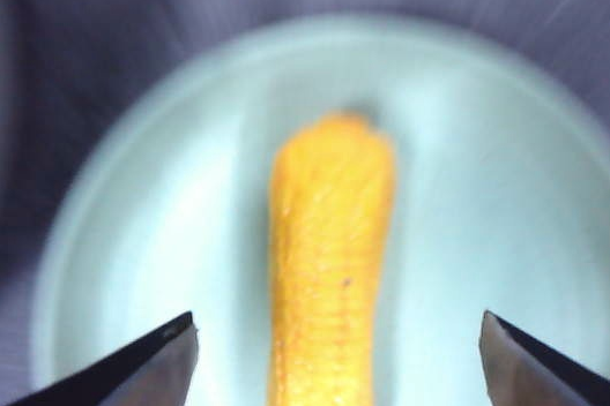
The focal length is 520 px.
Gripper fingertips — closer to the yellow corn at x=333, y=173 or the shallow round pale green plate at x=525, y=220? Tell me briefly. closer: the yellow corn
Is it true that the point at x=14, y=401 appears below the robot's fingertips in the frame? Yes.
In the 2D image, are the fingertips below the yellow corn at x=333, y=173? Yes.
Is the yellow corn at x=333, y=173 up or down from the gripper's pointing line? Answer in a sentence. It's up.
